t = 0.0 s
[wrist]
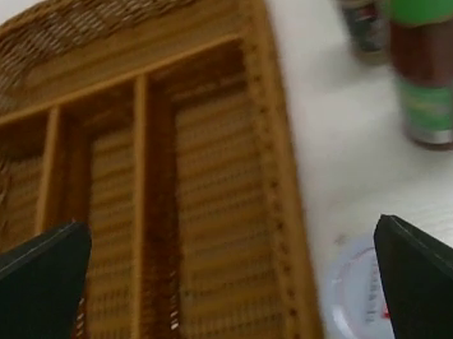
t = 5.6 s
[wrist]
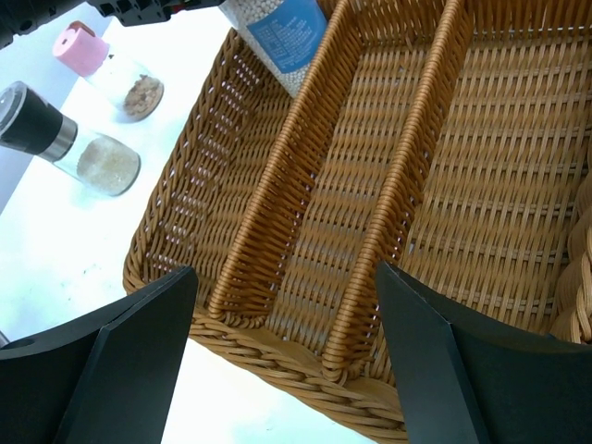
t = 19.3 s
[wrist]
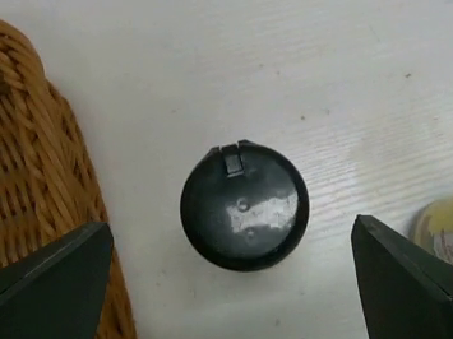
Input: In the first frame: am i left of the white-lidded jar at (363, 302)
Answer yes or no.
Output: Yes.
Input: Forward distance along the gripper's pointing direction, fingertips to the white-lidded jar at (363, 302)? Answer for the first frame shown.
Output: About 0.6 inches.
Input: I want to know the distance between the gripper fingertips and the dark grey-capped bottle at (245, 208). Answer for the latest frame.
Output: About 0.4 inches.
